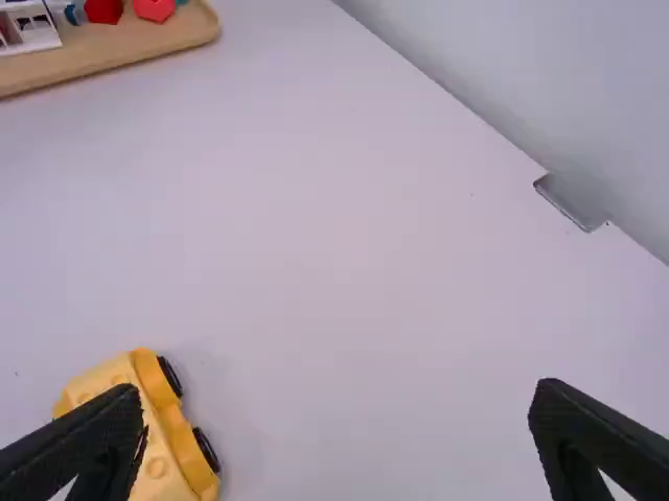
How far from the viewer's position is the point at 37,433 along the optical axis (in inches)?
2.71

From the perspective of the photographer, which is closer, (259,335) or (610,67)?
(259,335)

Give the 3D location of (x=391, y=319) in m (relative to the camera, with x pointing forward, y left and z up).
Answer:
(0.289, -0.039, -0.045)

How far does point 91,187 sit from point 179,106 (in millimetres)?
116

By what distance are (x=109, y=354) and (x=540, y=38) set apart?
1.396 feet

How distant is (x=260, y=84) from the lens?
16.49 inches

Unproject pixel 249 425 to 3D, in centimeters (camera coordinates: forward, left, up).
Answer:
(24.3, 5.2, -10.1)

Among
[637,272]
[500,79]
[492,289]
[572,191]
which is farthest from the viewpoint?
[500,79]

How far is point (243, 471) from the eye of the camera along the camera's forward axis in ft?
0.755

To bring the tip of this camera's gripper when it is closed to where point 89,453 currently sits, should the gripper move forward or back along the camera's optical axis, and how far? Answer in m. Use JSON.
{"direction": "back", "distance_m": 0.019}

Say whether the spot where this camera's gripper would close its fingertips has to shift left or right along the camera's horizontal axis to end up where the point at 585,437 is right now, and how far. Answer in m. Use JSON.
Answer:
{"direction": "right", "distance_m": 0.045}

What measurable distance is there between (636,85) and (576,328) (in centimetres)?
19.7

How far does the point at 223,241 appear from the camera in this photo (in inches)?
12.27

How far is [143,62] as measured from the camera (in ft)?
1.384

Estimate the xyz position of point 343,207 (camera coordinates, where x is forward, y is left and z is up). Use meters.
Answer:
(0.340, -0.006, 0.040)

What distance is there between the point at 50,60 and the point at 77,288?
0.898 ft

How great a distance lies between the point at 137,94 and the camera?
15.51 inches

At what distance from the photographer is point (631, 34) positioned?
30.5cm

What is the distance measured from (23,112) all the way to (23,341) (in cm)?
23.1

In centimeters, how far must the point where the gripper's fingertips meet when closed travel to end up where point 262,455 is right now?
16.7

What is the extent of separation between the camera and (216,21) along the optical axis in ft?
1.496

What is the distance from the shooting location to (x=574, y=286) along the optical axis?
319mm

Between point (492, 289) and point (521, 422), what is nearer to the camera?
point (521, 422)

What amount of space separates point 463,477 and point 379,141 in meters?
0.284

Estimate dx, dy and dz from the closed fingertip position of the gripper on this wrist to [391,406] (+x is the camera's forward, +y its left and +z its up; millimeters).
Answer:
(161, -34, -60)

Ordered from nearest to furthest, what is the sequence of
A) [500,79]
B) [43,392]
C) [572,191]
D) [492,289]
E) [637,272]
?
1. [43,392]
2. [492,289]
3. [637,272]
4. [572,191]
5. [500,79]

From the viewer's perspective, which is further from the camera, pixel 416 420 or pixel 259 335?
pixel 259 335
